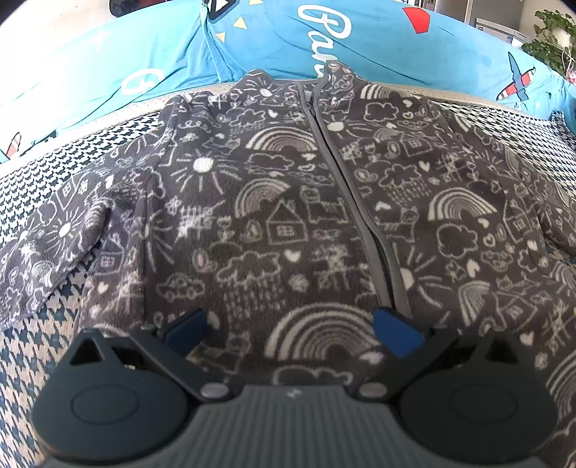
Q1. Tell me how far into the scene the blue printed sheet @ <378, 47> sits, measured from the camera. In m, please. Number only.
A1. 0.334

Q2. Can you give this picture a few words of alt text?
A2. Patterned zip-up garment below gripper fingers

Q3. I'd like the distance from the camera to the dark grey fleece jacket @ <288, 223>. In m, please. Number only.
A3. 0.187

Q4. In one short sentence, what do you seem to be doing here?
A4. I seem to be handling a garment laid out flat, perhaps to fold it.

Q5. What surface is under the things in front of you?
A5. A black-and-white patterned cloth

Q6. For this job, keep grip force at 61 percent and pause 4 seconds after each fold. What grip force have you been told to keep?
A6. I should keep grip force at 61 percent.

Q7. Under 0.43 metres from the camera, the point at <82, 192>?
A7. yes

